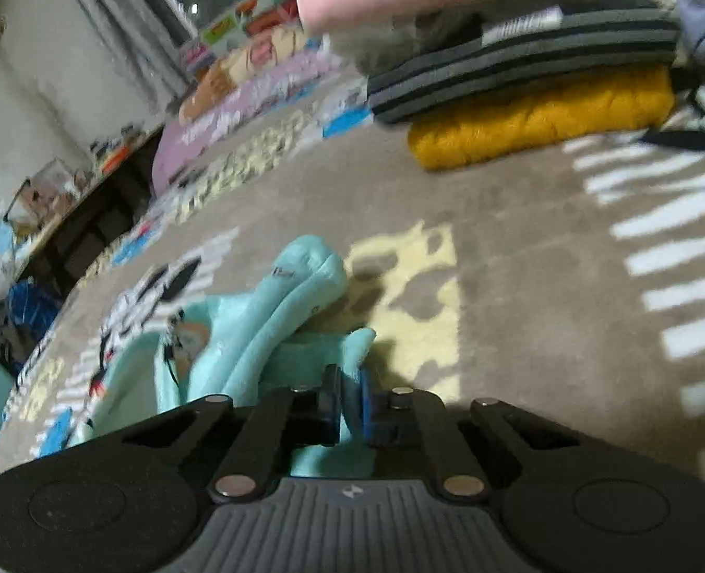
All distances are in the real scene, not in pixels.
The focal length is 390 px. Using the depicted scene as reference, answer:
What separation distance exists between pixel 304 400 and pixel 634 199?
0.171m

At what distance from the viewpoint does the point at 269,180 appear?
1.531 ft

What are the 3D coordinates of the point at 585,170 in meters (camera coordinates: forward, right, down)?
(0.179, 0.128, -0.063)

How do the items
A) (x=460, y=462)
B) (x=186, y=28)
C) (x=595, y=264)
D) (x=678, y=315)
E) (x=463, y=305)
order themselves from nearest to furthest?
(x=460, y=462), (x=678, y=315), (x=595, y=264), (x=463, y=305), (x=186, y=28)

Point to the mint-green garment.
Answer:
[271, 326]

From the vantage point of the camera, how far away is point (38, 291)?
111.3 centimetres

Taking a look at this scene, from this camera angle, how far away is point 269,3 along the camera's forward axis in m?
1.195

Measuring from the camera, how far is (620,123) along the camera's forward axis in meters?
0.178

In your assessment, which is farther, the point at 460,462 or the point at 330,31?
the point at 330,31

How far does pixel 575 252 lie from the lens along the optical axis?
151 mm

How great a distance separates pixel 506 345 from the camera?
14.3 cm

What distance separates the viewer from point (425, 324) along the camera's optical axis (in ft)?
0.572

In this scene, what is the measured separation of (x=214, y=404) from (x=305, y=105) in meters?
0.784

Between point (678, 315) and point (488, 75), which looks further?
point (488, 75)

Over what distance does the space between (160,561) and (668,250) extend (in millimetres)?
184

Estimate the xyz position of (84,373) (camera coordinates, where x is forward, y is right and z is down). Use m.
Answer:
(0.381, -0.323, 0.107)

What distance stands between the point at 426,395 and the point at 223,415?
0.170ft

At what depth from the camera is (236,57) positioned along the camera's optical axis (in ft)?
3.558
